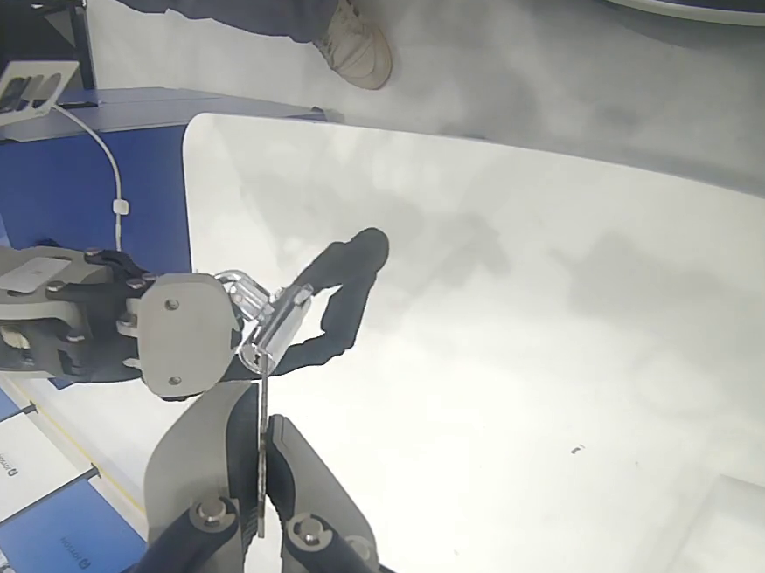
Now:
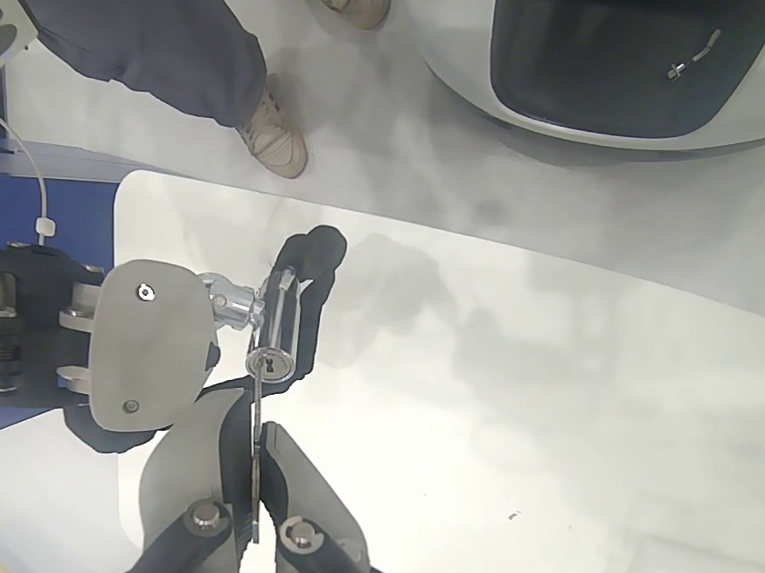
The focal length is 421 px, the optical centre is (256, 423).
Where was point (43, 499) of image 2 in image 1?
[152, 433]
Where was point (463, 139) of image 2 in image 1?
[573, 23]
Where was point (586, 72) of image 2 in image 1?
out of view
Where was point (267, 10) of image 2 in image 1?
out of view
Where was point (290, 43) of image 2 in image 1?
out of view
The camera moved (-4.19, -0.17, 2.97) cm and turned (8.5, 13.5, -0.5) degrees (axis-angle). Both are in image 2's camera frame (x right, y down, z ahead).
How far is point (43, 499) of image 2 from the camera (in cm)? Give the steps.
Same point in image 1: (152, 433)
Lens distortion: small
Without the rotation = (152, 433) rotated by (-8.5, -13.5, 0.5) degrees = (35, 499)
Disparity in x = 35 - 43 = -8 px, too small to triangulate
Estimated depth ~ 245.8 cm
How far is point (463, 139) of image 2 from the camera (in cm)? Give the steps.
Same point in image 1: (573, 23)
Lens distortion: too large to triangulate
Estimated depth ~ 78.3 cm
